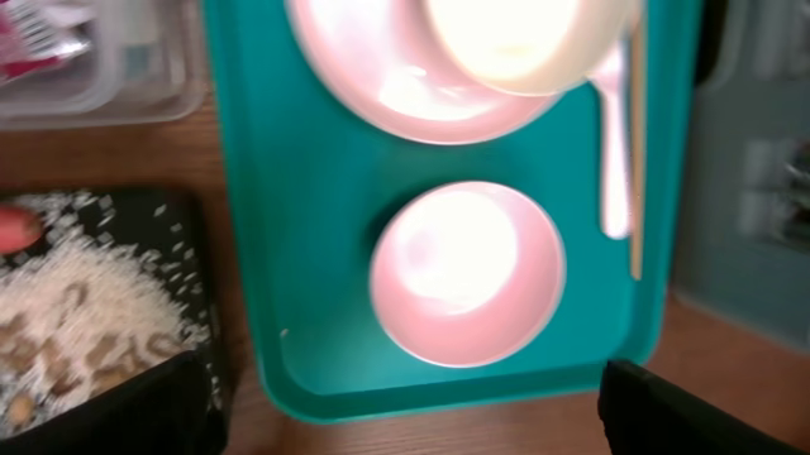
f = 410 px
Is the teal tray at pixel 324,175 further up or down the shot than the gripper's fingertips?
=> up
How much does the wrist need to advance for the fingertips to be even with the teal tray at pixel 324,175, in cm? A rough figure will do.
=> 19 centimeters
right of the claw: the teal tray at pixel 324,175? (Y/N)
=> N
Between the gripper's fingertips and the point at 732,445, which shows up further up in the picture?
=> the gripper's fingertips
